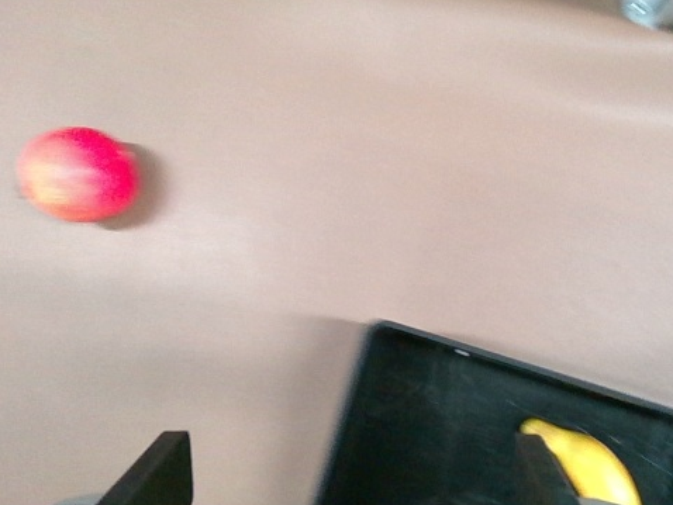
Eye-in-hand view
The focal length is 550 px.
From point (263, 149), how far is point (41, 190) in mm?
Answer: About 169 mm.
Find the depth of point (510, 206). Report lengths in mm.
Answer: The camera is 436 mm from point (510, 206).
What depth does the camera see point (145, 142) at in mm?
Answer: Its depth is about 486 mm.
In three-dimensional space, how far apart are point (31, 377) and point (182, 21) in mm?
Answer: They're about 333 mm apart.
